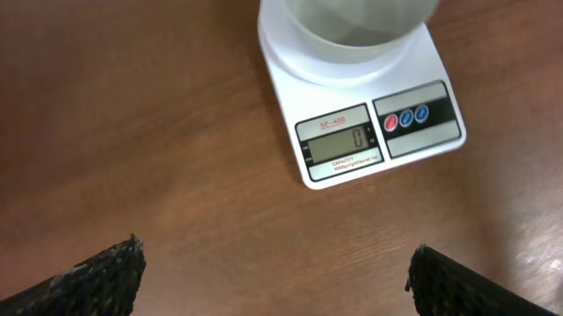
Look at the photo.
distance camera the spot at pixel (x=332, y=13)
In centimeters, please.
25.2 centimeters.
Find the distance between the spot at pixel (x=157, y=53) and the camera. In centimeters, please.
30.1 centimeters.
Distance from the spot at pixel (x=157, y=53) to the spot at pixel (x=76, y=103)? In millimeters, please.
99 millimeters.
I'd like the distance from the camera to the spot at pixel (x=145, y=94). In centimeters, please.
29.3 centimeters.
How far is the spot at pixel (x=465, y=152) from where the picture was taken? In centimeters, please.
26.6 centimeters.
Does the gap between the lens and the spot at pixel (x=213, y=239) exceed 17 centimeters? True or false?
True.
